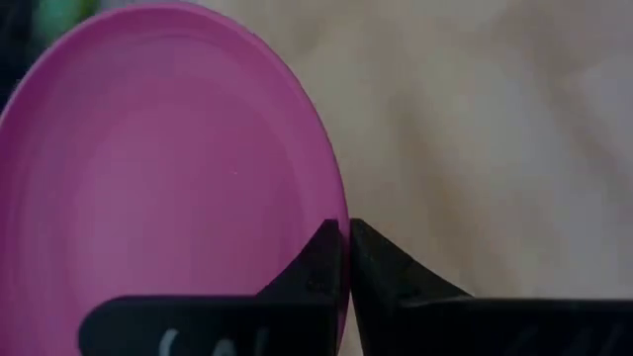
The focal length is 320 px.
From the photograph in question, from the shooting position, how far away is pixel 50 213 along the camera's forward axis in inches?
6.61

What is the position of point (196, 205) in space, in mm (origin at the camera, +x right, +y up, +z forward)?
(-57, -11, 148)

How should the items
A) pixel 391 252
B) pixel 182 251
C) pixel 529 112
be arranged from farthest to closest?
1. pixel 529 112
2. pixel 182 251
3. pixel 391 252

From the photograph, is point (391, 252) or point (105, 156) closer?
point (391, 252)

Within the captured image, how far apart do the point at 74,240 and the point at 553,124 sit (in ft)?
1.12

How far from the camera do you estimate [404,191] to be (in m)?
0.32

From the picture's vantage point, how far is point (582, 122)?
0.25 meters

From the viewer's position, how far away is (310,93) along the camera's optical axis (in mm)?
378

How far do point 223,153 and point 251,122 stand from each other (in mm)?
20

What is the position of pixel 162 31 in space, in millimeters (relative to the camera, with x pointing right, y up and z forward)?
(-68, 65, 137)

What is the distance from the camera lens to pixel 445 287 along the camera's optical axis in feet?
0.20

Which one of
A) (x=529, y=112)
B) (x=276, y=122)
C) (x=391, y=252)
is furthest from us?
(x=529, y=112)

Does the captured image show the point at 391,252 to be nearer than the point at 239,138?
Yes

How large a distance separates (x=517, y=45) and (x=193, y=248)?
0.994ft

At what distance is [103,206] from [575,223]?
12.77 inches

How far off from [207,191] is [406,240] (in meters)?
0.22

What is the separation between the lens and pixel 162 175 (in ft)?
0.50

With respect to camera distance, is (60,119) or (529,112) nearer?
(60,119)

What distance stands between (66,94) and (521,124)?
12.58 inches

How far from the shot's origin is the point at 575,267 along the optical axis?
247 millimetres

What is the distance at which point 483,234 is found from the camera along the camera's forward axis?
0.919ft

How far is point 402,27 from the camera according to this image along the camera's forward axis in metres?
0.33

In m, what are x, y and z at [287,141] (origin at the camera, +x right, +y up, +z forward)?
(-0.013, 0.016, 0.128)
